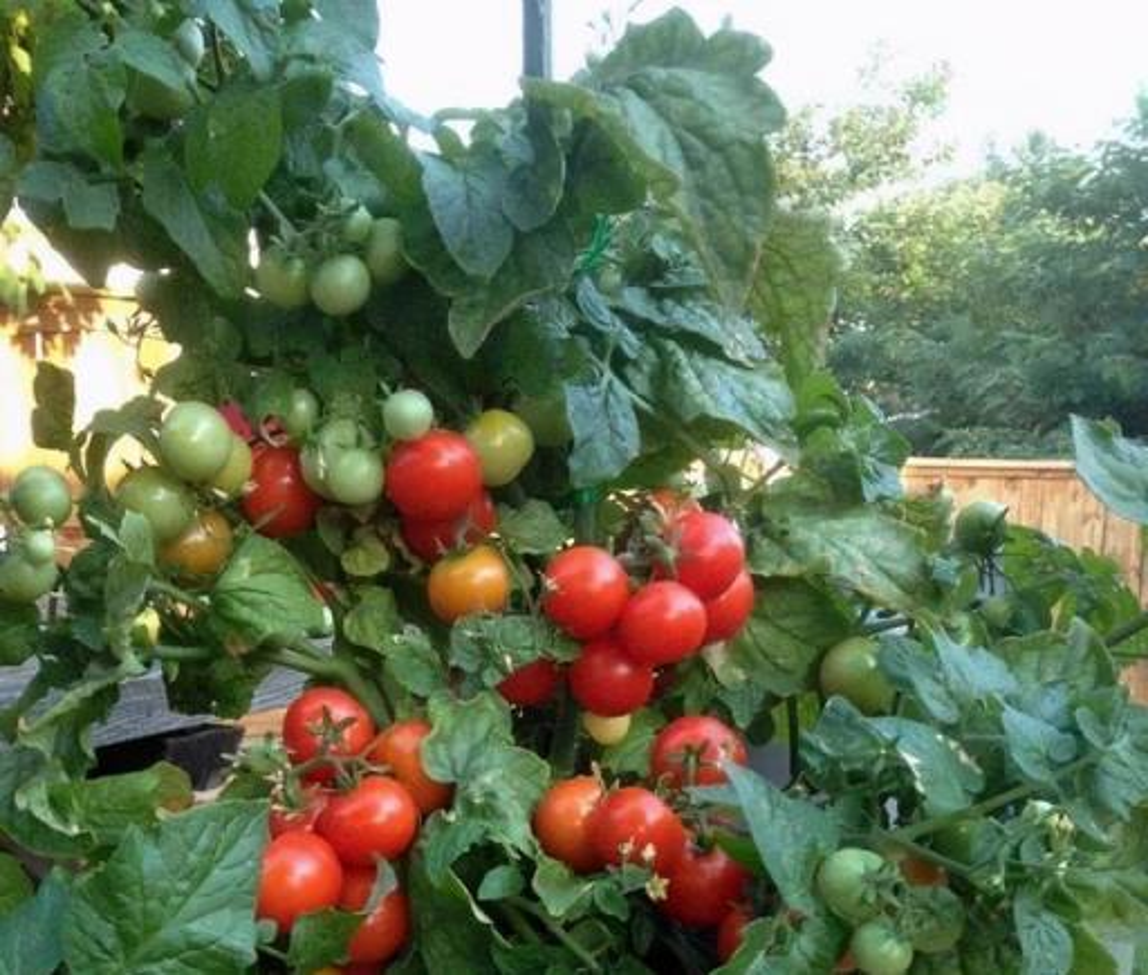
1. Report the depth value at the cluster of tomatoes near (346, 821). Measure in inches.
~24.5 inches
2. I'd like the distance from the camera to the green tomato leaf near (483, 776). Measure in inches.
~24.9 inches
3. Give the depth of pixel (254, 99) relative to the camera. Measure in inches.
~23.5 inches
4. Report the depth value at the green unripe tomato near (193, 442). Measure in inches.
~25.1 inches
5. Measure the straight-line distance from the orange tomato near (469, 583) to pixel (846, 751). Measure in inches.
~5.6 inches
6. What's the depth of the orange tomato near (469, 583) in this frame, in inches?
~26.2 inches
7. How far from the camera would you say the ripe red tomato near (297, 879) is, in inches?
~24.0 inches
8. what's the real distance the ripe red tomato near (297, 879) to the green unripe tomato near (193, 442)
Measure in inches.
~5.8 inches
